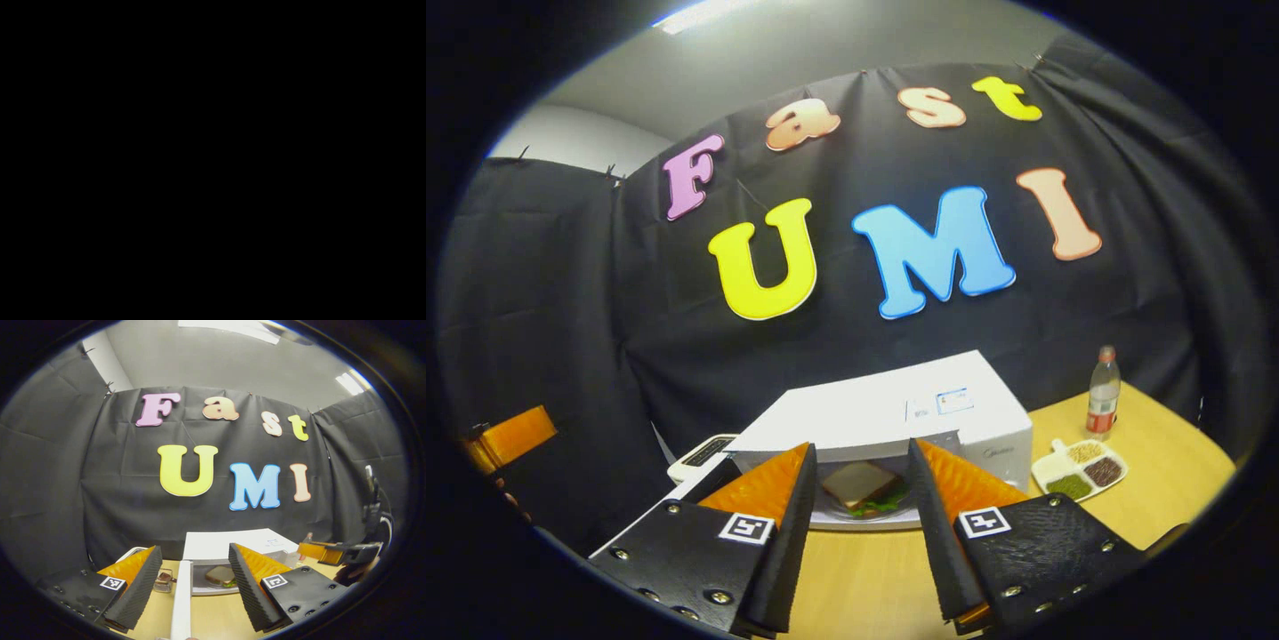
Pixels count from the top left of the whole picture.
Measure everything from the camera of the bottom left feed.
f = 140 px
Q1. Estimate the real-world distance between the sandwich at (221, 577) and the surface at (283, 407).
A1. 145.7 centimetres.

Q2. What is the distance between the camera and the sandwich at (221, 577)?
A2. 47.4 centimetres.

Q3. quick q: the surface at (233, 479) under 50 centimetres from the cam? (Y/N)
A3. N.

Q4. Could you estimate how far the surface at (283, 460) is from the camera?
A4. 92.0 centimetres.

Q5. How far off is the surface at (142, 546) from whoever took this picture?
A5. 66.1 centimetres.

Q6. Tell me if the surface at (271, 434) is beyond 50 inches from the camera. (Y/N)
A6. N.

